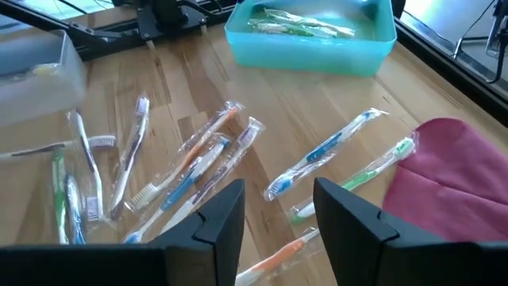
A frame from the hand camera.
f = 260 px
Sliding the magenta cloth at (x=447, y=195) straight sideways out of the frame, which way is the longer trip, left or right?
left
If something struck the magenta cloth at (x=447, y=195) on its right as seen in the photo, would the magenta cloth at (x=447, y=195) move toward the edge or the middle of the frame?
the middle
